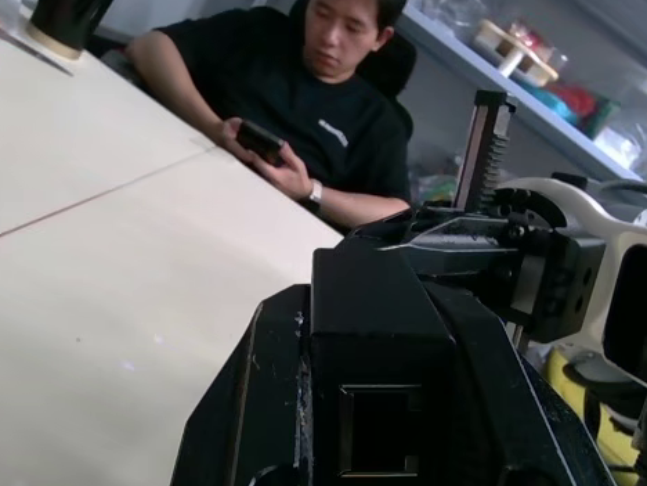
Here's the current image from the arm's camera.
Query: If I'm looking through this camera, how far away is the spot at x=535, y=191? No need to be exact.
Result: Somewhere near 8 inches.
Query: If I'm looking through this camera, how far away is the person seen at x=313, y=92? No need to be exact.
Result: Somewhere near 45 inches.
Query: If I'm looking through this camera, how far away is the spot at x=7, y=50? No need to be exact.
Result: Somewhere near 21 inches.
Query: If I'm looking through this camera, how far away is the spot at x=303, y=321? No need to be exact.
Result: Somewhere near 3 inches.
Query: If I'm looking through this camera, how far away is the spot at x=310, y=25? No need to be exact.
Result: Somewhere near 43 inches.
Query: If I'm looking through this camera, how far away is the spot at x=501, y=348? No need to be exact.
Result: Somewhere near 3 inches.
